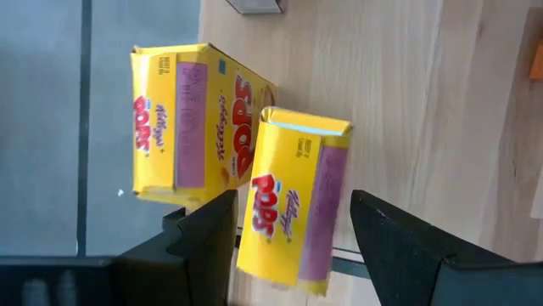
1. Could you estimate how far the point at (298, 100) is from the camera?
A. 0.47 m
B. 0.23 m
B.
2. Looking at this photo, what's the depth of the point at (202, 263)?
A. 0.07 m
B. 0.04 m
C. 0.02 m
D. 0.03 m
A.
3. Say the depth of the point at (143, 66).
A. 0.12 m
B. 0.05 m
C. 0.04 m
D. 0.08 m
A.
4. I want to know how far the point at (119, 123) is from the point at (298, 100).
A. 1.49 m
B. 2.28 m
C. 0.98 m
A.
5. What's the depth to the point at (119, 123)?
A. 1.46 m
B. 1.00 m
A.
